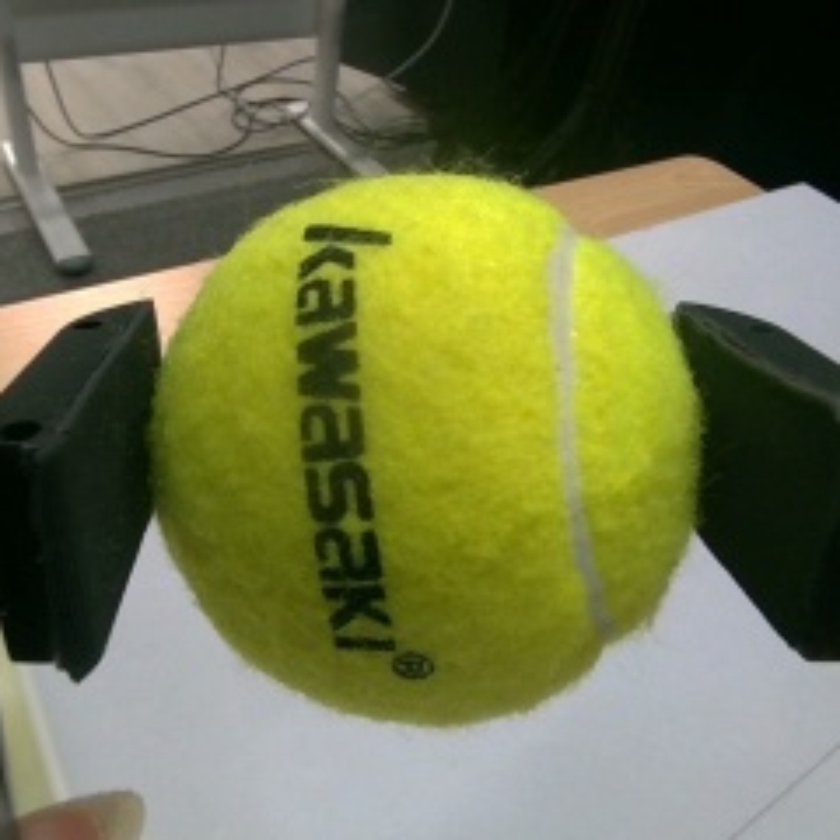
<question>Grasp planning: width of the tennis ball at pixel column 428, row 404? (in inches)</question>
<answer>Somewhere near 2.1 inches.</answer>
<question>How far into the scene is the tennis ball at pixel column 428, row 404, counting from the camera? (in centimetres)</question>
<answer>Estimated at 6.3 centimetres.</answer>
